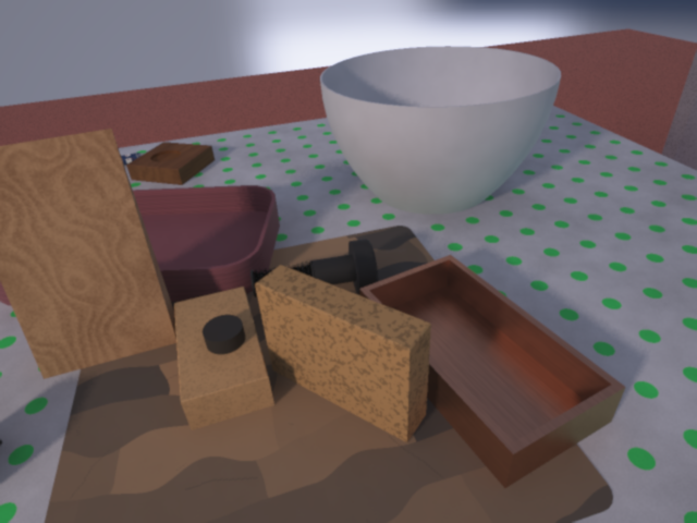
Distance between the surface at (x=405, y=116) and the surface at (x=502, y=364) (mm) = 183 mm
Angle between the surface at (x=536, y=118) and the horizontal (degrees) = 81°
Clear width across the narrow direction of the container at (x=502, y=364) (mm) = 63 mm
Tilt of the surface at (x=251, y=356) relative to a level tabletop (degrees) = 0°
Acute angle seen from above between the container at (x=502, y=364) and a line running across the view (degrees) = 62°
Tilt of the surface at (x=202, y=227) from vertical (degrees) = 90°
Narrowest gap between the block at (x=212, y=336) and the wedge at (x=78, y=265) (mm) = 4 mm
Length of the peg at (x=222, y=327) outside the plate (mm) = 10 mm
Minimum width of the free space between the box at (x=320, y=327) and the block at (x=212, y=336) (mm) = 4 mm
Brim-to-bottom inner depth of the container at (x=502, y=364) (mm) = 23 mm
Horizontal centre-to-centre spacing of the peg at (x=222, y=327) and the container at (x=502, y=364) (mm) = 142 mm
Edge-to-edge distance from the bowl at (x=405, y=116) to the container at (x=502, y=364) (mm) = 76 mm
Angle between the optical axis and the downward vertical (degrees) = 55°
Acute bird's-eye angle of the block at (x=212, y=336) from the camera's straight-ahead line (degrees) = 17°
